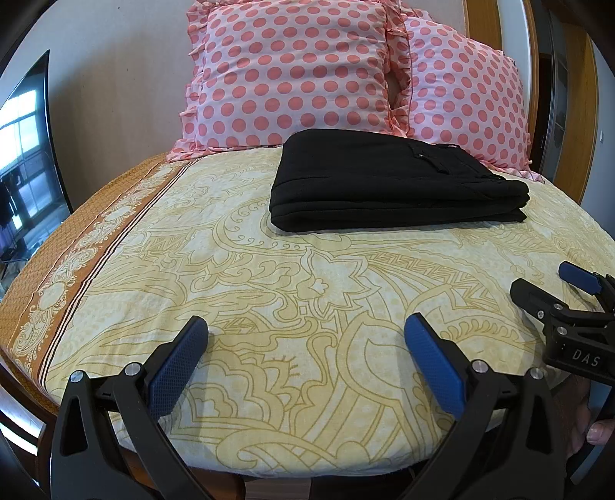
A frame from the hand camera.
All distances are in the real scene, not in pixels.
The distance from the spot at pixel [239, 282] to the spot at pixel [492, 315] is 16.7cm.
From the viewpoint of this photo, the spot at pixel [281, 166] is 24.0cm away.
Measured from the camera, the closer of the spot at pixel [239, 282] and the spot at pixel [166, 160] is the spot at pixel [239, 282].
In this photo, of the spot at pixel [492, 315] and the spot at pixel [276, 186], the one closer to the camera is the spot at pixel [492, 315].
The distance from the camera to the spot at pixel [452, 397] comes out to 5.9cm.
